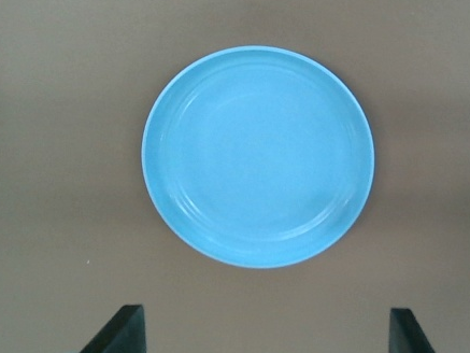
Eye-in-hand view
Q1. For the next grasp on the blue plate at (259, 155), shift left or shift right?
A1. Left.

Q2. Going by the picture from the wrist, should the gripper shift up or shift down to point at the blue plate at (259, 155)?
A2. Up.

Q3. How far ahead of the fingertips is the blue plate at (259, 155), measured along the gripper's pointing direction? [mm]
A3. 220 mm.

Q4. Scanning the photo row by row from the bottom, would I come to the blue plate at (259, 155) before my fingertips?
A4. No.

